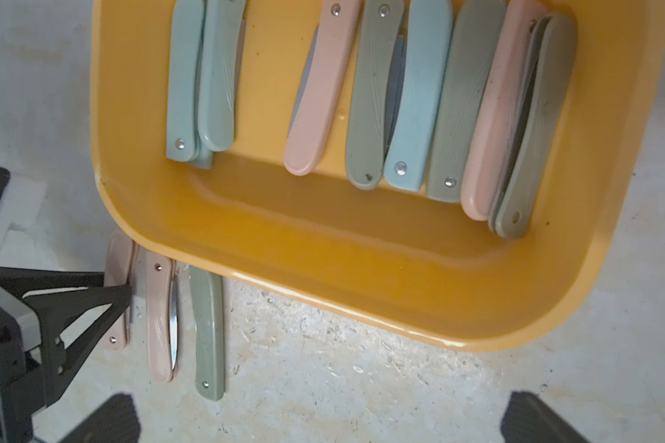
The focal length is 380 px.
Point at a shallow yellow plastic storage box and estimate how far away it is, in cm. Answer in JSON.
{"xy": [382, 255], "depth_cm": 21.9}
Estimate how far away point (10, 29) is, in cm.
31.8
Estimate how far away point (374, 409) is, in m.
0.246
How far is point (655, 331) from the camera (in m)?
0.189
